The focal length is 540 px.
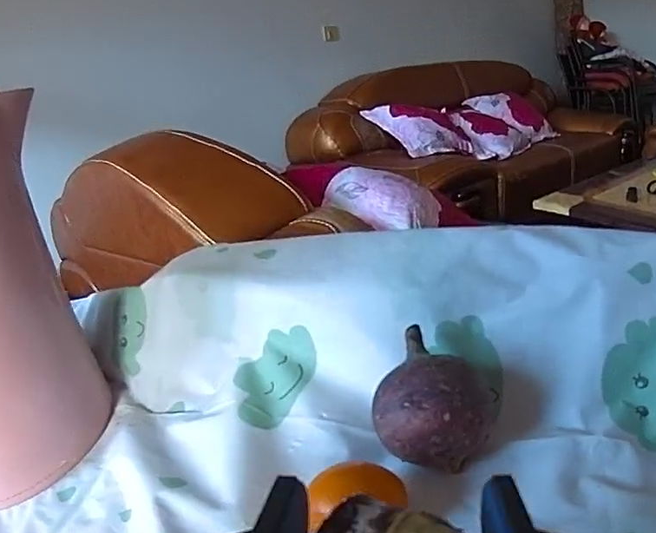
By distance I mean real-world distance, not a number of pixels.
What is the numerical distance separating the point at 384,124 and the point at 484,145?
49.0 centimetres

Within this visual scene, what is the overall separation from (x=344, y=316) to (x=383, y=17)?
3.022m

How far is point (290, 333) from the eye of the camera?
284mm

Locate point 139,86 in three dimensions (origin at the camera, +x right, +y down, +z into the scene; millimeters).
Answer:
(-835, -811, 2152)

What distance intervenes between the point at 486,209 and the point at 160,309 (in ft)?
6.599

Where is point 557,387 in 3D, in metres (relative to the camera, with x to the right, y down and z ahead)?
(0.107, 0.055, 0.228)

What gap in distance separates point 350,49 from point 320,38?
7.92 inches

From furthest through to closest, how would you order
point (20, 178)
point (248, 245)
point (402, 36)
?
point (402, 36), point (248, 245), point (20, 178)

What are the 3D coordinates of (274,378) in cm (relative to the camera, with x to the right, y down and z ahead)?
(-2.9, 5.8, 27.4)

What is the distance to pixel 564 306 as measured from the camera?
24.1 centimetres

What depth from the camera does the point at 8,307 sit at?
0.777 feet

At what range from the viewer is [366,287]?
27.6 cm

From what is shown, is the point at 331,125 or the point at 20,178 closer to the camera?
the point at 20,178

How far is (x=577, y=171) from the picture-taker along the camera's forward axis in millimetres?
2594

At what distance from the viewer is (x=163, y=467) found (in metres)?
0.231

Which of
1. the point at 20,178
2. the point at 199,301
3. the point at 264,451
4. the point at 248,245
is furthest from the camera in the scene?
the point at 248,245

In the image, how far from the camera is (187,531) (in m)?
0.188

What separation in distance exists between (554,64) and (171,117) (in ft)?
10.549

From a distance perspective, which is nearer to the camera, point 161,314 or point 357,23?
point 161,314

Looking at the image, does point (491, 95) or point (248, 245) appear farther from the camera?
point (491, 95)

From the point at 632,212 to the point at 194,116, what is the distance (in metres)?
1.857

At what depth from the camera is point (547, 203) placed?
1.597 m

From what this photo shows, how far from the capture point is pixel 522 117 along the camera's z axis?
2820 millimetres
